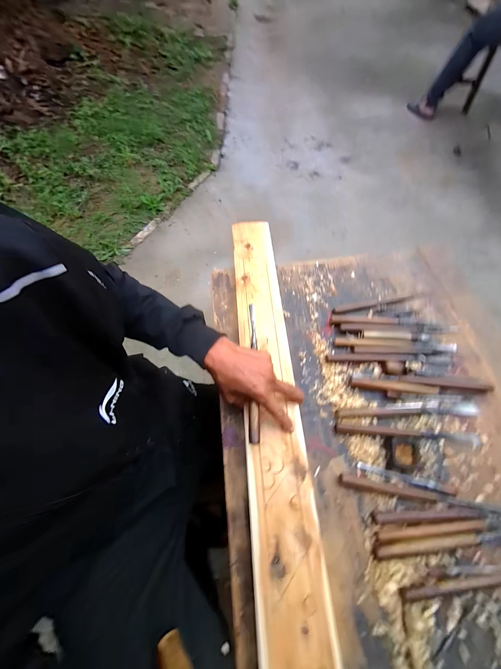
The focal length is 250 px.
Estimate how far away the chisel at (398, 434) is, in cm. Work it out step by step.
Endpoints: (334, 427), (480, 439)
Physical span ≈ 25.8 cm
Span in pixels = √((480 − 334)² + (439 − 427)²) = 146 px
Distance = focal length × physical span / span in pixels = 250 × 25.8 / 146 = 44.2 cm
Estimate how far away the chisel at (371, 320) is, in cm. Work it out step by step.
Endpoints: (329, 321), (422, 321)
Physical span ≈ 20.5 cm
Span in pixels = 422 − 329 = 93 px
Distance = focal length × physical span / span in pixels = 250 × 20.5 / 93 = 55.1 cm
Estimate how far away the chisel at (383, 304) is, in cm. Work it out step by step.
Endpoints: (331, 311), (419, 297)
Physical span ≈ 20.7 cm
Span in pixels = √((419 − 331)² + (311 − 297)²) = 89 px
Distance = focal length × physical span / span in pixels = 250 × 20.7 / 89 = 58.1 cm
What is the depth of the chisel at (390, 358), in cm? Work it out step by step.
Endpoints: (324, 358), (452, 358)
Physical span ≈ 26.1 cm
Span in pixels = 452 − 324 = 128 px
Distance = focal length × physical span / span in pixels = 250 × 26.1 / 128 = 51.0 cm
